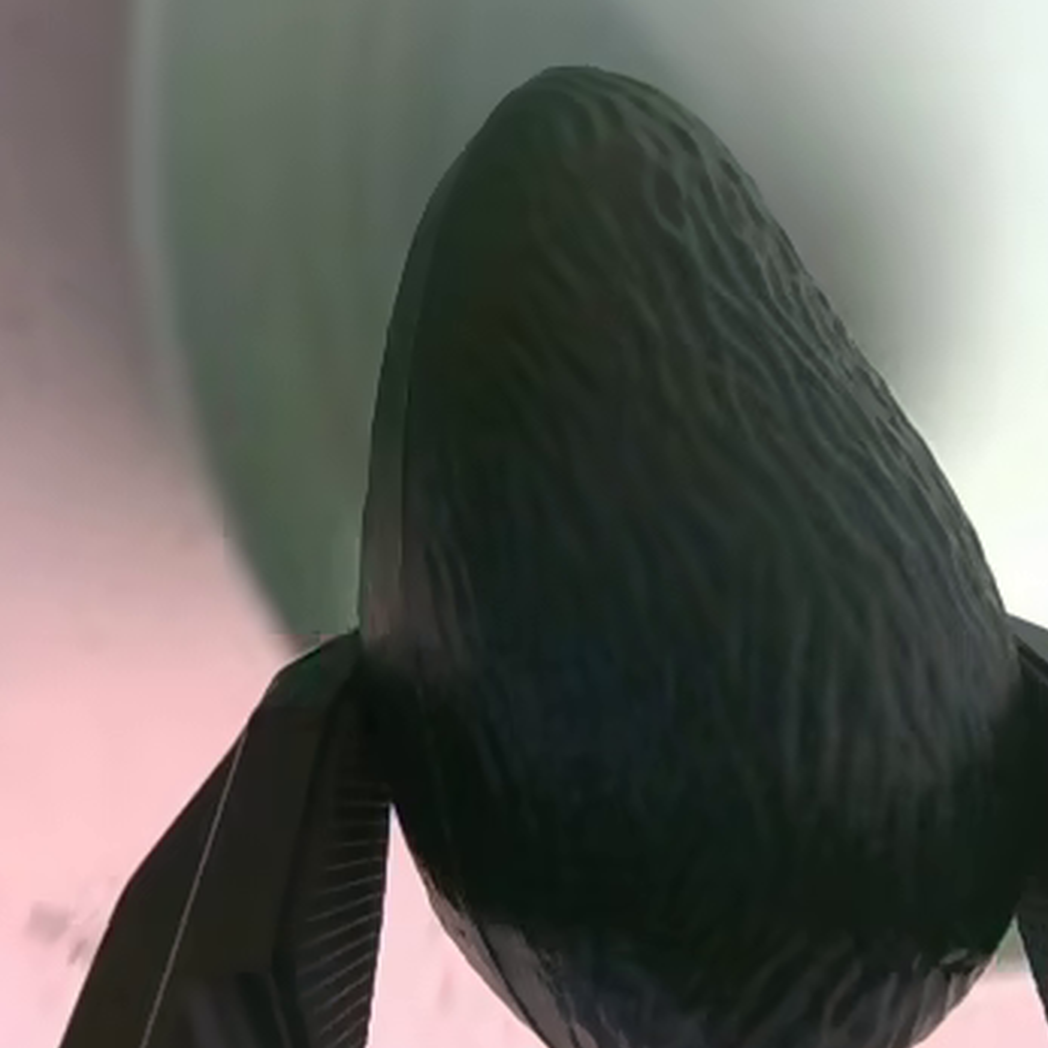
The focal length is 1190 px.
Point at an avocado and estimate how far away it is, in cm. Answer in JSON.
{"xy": [693, 662], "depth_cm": 8.5}
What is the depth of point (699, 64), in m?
0.129
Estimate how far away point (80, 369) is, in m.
0.124
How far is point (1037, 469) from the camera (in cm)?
16.0
